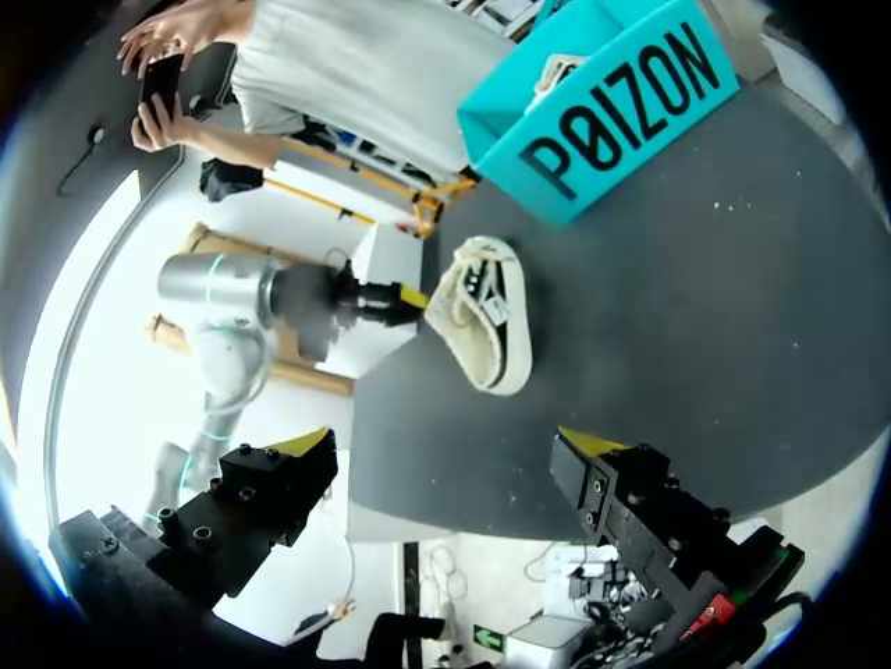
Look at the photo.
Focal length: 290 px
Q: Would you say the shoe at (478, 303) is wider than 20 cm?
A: No.
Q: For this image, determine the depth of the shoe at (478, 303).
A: About 35.7 cm.
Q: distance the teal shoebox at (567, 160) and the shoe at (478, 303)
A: About 20.9 cm.
